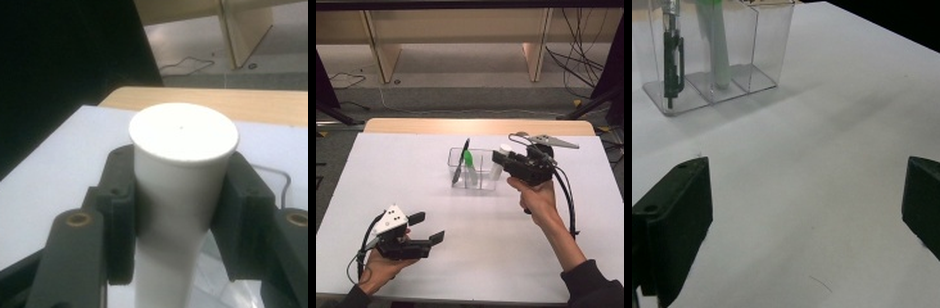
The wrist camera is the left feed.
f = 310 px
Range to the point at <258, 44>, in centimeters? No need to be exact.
199cm
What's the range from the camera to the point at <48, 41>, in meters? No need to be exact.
1.16m
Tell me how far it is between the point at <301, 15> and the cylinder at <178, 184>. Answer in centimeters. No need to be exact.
246cm
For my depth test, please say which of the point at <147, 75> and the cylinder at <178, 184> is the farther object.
the point at <147, 75>
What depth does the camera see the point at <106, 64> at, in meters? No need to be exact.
1.33m
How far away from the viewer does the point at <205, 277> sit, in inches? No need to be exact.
10in
